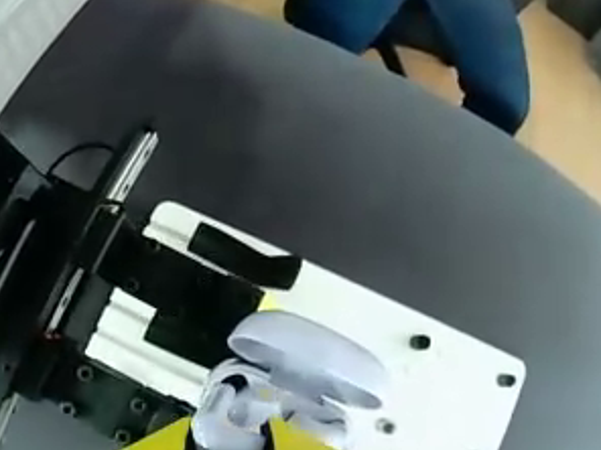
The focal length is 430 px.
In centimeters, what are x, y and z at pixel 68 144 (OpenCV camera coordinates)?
(-17.5, -6.6, 29.1)

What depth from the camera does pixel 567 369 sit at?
0.30 m

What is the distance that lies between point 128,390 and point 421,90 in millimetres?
330

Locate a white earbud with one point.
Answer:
(224, 412)

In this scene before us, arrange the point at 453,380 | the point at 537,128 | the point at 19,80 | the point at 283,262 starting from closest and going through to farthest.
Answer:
1. the point at 283,262
2. the point at 453,380
3. the point at 19,80
4. the point at 537,128

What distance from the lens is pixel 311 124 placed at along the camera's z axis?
1.065 feet

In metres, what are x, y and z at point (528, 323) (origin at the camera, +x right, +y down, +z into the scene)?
(0.186, 0.073, 0.305)

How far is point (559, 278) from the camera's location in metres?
0.32

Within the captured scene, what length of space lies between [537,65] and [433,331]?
5.226 feet

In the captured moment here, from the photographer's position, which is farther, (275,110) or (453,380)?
(275,110)

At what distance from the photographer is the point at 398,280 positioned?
0.976 ft

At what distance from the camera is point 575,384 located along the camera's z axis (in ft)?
0.98

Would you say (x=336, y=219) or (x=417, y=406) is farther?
(x=336, y=219)

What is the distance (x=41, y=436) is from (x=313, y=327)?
0.780 ft

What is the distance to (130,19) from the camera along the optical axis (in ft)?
1.10

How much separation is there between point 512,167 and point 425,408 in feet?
0.71

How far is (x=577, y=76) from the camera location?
1470mm

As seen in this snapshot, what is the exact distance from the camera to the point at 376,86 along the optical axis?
34.6 centimetres
